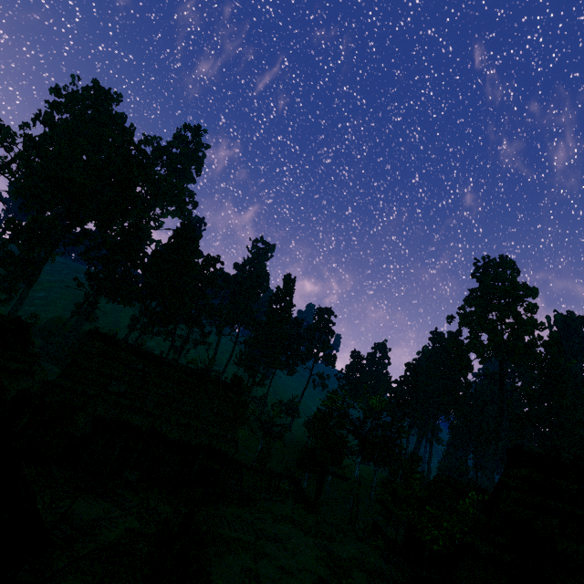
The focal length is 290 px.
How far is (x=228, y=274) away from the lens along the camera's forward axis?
228 ft

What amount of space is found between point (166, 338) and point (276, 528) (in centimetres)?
3814

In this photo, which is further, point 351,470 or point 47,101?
point 47,101

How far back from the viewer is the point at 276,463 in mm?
47031

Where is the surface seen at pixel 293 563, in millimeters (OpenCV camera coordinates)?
(69, 13771, 14812)

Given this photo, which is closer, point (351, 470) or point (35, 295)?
point (351, 470)

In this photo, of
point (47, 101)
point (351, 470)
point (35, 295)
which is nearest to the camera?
point (351, 470)

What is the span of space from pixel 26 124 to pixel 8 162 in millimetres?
9214

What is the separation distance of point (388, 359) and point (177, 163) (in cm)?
7032

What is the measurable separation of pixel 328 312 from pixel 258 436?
33036 mm

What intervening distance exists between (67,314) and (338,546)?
78438 millimetres

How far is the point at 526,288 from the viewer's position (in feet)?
193

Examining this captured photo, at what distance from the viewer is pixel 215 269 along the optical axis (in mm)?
61469

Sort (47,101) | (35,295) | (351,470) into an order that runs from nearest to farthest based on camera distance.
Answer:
(351,470)
(47,101)
(35,295)

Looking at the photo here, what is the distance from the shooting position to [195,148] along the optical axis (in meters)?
69.9

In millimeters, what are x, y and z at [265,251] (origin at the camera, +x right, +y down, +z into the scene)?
(-7035, -10612, 76312)

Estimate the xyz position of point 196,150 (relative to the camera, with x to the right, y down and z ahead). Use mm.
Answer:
(-23962, -35656, 73375)

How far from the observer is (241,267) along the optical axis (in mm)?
75625

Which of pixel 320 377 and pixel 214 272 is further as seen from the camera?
pixel 320 377

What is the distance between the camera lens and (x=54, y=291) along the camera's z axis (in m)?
78.3

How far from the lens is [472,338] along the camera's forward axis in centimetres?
6334

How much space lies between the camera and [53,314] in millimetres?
67875

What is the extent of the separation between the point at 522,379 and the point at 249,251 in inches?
2880
